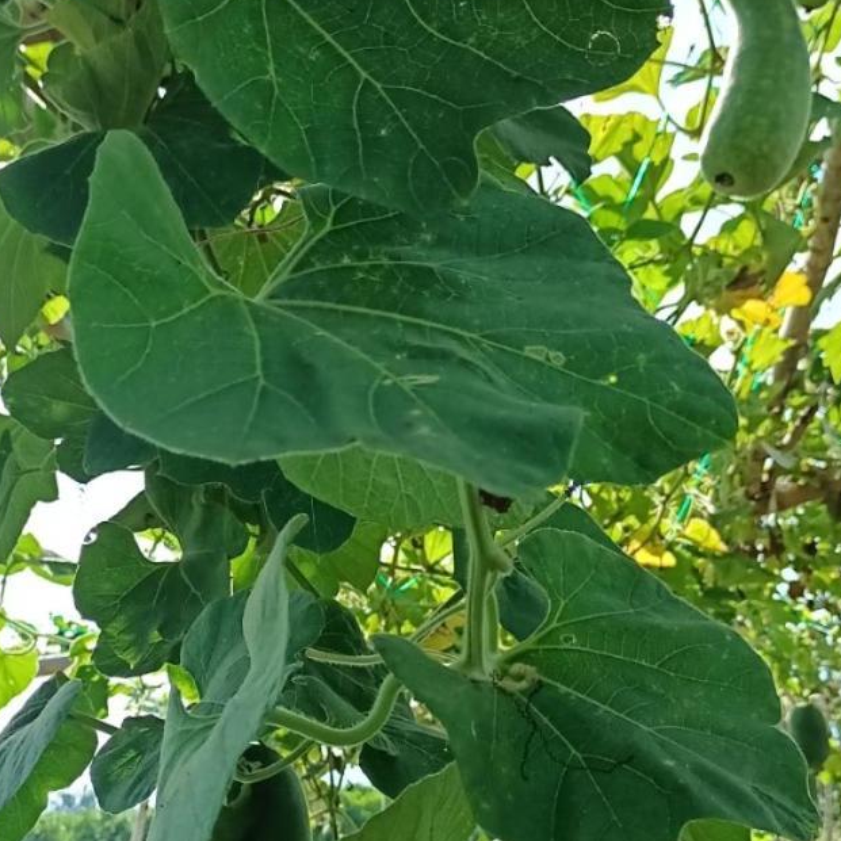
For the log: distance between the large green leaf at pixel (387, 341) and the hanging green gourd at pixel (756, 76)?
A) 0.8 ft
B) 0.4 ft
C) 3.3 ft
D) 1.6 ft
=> C)
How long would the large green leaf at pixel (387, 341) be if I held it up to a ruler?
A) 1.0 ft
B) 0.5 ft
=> A)
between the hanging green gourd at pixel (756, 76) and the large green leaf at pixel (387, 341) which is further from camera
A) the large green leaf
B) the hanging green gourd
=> B)
